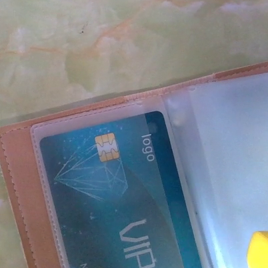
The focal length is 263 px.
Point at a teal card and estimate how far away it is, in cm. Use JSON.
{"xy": [114, 233], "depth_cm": 11.3}
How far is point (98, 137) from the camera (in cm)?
11.5
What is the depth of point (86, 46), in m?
0.122
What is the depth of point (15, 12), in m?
0.120
